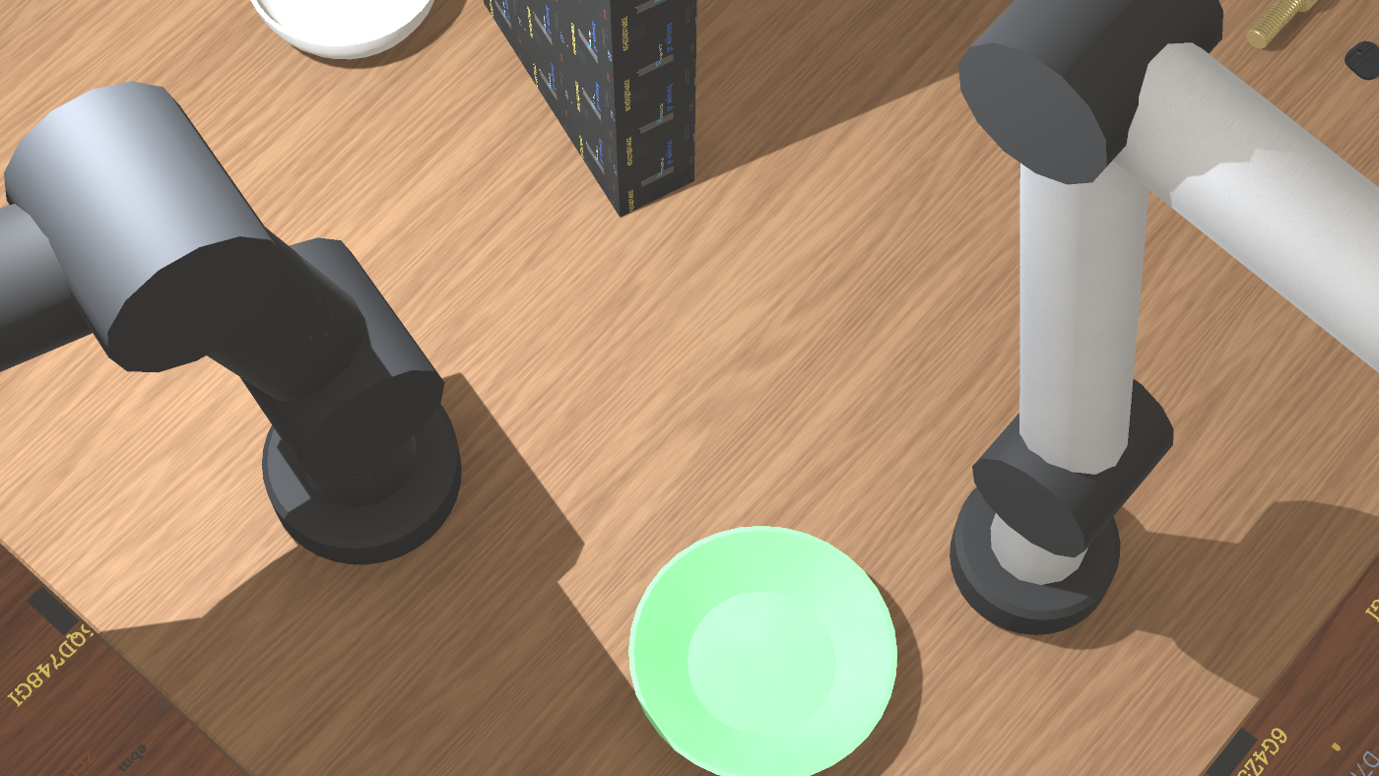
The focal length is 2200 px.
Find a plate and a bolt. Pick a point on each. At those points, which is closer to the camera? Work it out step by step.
Plate: pixel (762, 653), depth ≈ 128.7 cm
Bolt: pixel (1276, 21), depth ≈ 145.8 cm
Depths: 128.7 < 145.8
Closer to the camera: plate
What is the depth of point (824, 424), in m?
1.354
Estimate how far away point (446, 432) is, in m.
1.312
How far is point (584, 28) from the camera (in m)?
1.273
